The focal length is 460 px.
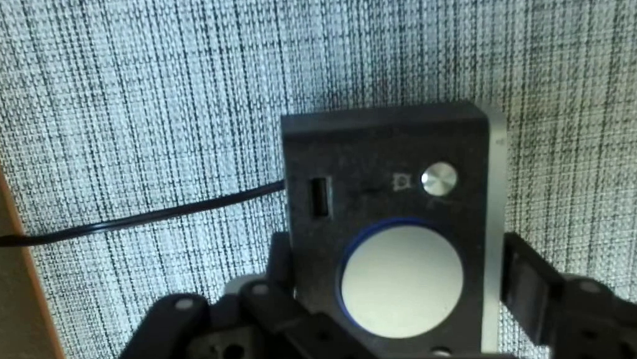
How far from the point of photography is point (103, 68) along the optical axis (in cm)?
18.1

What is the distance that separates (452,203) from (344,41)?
8.5 centimetres

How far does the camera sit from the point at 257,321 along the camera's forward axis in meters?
0.108

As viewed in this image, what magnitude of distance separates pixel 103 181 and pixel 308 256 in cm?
10.8

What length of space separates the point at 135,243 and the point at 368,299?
117 millimetres

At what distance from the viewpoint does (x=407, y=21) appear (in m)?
0.185

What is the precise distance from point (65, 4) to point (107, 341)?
0.496 feet

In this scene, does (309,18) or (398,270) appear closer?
(398,270)

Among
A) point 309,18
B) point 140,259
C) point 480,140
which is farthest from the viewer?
point 140,259

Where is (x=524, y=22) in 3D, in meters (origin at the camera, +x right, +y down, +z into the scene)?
(0.083, -0.064, 0.188)

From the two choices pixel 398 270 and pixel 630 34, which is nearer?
pixel 398 270

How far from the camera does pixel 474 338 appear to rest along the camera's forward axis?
145 millimetres

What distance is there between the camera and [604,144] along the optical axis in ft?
0.674

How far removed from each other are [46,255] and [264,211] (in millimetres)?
100

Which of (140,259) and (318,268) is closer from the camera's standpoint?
(318,268)

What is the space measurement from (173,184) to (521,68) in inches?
6.09

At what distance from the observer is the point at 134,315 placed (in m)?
0.214

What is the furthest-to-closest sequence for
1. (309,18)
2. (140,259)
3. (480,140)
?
(140,259)
(309,18)
(480,140)

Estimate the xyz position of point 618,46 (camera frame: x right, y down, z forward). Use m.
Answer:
(0.125, -0.055, 0.194)

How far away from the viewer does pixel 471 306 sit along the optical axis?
0.143 m

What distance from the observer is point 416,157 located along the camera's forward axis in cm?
13.2

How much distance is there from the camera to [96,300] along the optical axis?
21.0 centimetres

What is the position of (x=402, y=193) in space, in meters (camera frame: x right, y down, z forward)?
(0.024, 0.004, 0.134)
